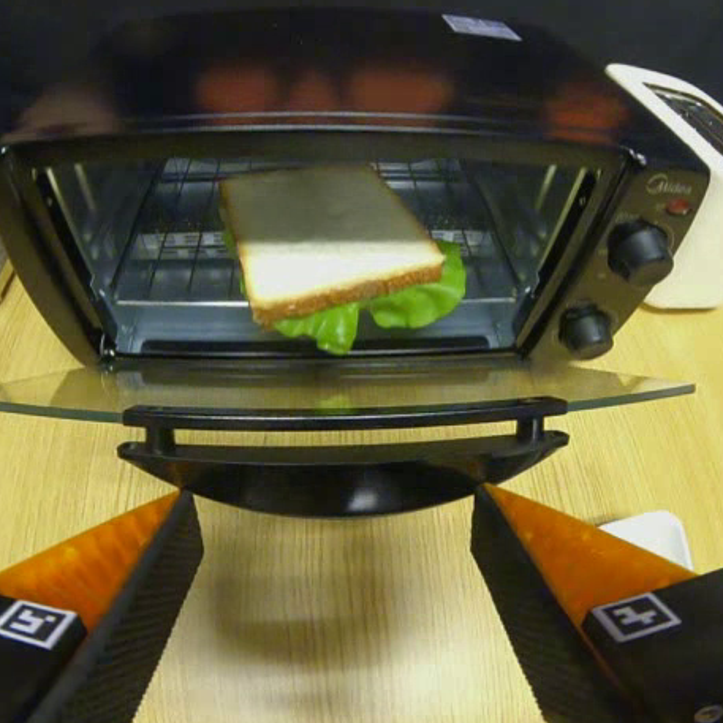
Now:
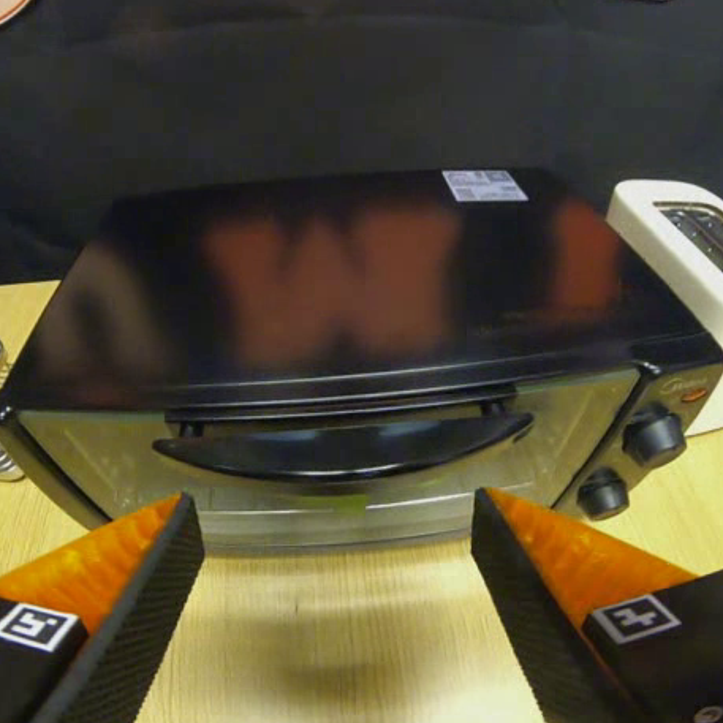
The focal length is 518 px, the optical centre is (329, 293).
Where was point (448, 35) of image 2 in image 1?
out of view
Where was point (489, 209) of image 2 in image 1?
[485, 46]
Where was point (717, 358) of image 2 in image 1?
[701, 171]
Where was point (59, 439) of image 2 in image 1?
[44, 186]
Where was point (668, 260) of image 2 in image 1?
[656, 119]
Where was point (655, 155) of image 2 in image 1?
[652, 62]
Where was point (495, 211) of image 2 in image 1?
[491, 49]
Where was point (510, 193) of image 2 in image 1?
[505, 34]
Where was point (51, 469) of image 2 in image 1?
[28, 230]
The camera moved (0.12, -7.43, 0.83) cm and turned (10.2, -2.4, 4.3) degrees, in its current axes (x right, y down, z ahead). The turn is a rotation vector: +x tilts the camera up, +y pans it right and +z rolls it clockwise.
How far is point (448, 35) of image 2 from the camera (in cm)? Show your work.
Same point in image 1: out of view, so can't triangulate
Depth by eye ≈ 49.9 cm
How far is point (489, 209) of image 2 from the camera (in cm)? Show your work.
Same point in image 1: (485, 46)
Lens distortion: too large to triangulate
Depth by eye ≈ 28.7 cm
